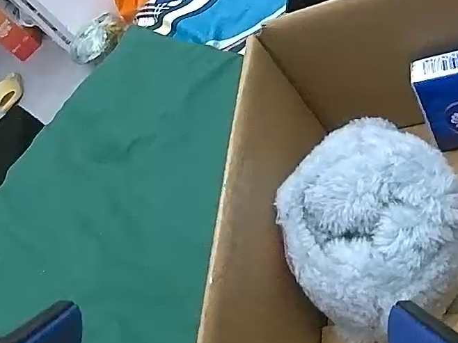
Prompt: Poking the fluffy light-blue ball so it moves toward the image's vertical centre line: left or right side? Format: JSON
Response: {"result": "right"}

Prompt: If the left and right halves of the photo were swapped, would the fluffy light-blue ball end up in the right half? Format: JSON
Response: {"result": "no"}

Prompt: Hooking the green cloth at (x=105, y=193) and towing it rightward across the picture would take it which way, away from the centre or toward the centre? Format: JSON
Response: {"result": "toward the centre"}

